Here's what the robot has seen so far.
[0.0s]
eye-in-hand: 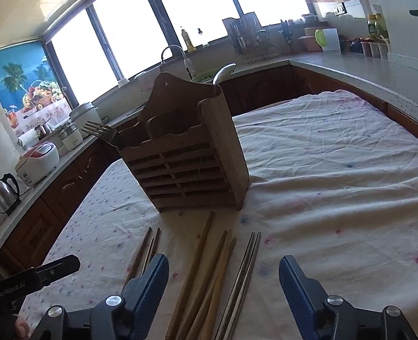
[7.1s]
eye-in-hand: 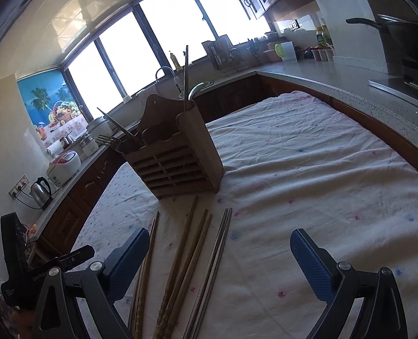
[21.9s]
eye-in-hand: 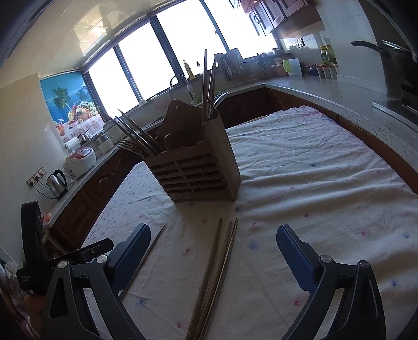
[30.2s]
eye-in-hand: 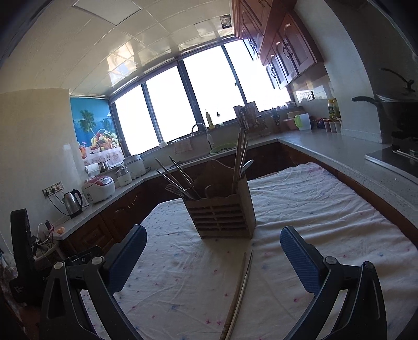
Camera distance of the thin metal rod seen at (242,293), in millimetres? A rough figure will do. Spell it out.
Two hundred ten millimetres

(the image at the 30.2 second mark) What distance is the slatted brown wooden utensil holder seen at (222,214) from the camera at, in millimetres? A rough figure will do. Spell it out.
Three hundred forty-nine millimetres

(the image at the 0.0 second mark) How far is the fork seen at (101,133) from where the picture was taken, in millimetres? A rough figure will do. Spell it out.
Two hundred sixty-five millimetres

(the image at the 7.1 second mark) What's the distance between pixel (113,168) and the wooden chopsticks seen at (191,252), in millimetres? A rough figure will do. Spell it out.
One thousand four hundred seventy-seven millimetres

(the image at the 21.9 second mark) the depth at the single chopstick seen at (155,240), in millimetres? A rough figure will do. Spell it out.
Two hundred sixty millimetres

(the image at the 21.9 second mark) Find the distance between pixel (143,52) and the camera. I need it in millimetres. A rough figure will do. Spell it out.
One thousand four hundred sixty-five millimetres

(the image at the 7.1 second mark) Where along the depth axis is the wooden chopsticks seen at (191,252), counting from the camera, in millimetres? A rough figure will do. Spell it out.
Two hundred five millimetres

